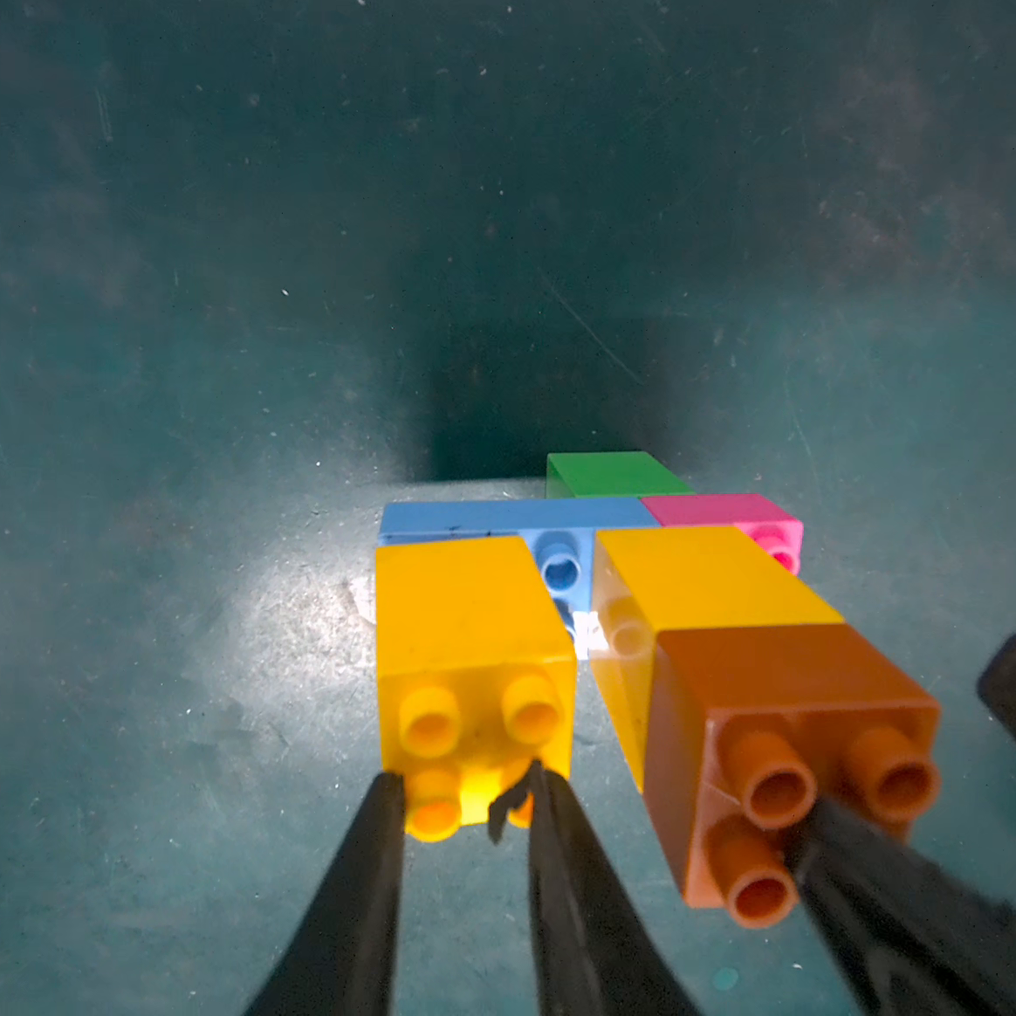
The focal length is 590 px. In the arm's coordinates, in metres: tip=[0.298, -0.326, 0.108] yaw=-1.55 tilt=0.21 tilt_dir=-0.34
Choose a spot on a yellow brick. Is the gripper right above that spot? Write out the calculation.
Yellow brick: at (463, 621)
Spot straight below the gripper: (468, 812)
Offset right in the picture ~ 0.001 m
Offset up in the picture ~ 0.027 m
Picture right, in the arm's axes = (cos(yaw), sin(yaw)) = (cos(-1.55), sin(-1.55)) = (0.021, -1.000)
Picture up, in the arm's axes = (-sin(yaw), cos(yaw)) = (1.000, 0.021)
Move = offset right * picture right + offset up * picture up = 0.001 * (0.021, -1.000) + 0.027 * (1.000, 0.021) = (0.027, 0.000) m
Target = tip + move = (0.298, -0.326) + (0.027, 0.000) = (0.325, -0.326) m
Length of the move = sqrt(0.027**2 + 0.000**2) = 0.027 m
Lined up (within 0.02 m)? 0.027 >= 0.02, so no
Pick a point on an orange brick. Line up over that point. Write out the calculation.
Orange brick: at (791, 685)
Spot straight below the gripper: (468, 812)
Offset right in the picture ~ 0.046 m
Offset up in the picture ~ 0.025 m
Picture right, in the arm's axes = (cos(yaw), sin(yaw)) = (cos(-1.55), sin(-1.55)) = (0.021, -1.000)
Picture up, in the arm's axes = (-sin(yaw), cos(yaw)) = (1.000, 0.021)
Move = offset right * picture right + offset up * picture up = 0.046 * (0.021, -1.000) + 0.025 * (1.000, 0.021) = (0.026, -0.045) m
Target = tip + move = (0.298, -0.326) + (0.026, -0.045) = (0.324, -0.371) m
Length of the move = sqrt(0.026**2 + (-0.045)**2) = 0.052 m
Lined up already (within 0.02 m)? 0.052 >= 0.02, so no
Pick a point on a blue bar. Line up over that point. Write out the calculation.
Blue bar: at (499, 517)
Spot straight below the gripper: (468, 812)
Offset right in the picture ~ 0.011 m
Offset up in the picture ~ 0.032 m
Picture right, in the arm's axes = (cos(yaw), sin(yaw)) = (cos(-1.55), sin(-1.55)) = (0.021, -1.000)
Picture up, in the arm's axes = (-sin(yaw), cos(yaw)) = (1.000, 0.021)
Move = offset right * picture right + offset up * picture up = 0.011 * (0.021, -1.000) + 0.032 * (1.000, 0.021) = (0.032, -0.010) m
Target = tip + move = (0.298, -0.326) + (0.032, -0.010) = (0.330, -0.336) m
Length of the move = sqrt(0.032**2 + (-0.010)**2) = 0.034 m
Lined up already (within 0.02 m)? 0.034 >= 0.02, so no
